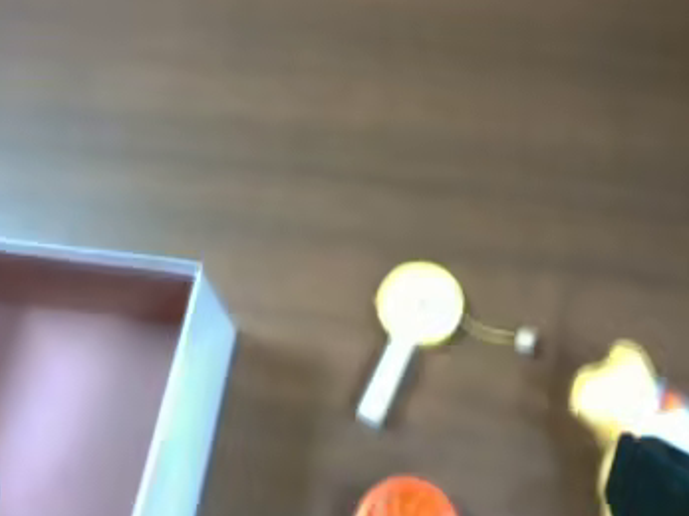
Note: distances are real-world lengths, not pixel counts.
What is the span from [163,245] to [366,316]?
0.478ft

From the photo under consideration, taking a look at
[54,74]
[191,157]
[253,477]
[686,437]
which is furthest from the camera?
[54,74]

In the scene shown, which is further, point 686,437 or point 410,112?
point 410,112

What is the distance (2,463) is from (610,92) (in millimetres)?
472

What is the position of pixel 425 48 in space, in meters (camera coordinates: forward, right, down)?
(0.503, 0.064, -0.166)

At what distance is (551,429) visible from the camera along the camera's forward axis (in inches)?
14.42

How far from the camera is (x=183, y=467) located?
0.32 m

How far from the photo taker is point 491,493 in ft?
1.16

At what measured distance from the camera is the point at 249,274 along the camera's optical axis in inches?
16.44

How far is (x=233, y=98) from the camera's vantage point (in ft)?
1.60

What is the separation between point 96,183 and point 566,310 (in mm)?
332

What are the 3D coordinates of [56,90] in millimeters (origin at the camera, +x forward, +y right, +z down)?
(503, -233, -136)

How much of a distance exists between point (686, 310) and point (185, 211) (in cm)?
32.5

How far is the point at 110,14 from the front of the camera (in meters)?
0.54

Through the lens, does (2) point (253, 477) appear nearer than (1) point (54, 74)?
Yes

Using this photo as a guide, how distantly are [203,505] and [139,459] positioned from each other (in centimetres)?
4.6

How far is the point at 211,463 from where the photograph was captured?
36.4 cm

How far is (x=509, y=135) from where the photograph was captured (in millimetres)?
460

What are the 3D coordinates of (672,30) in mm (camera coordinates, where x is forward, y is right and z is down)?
(499, 254, -177)

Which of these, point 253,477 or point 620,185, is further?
point 620,185

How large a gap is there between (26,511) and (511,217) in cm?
34.0

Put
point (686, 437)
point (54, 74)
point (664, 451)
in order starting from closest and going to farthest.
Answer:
point (664, 451) < point (686, 437) < point (54, 74)

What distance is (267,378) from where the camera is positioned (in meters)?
0.39
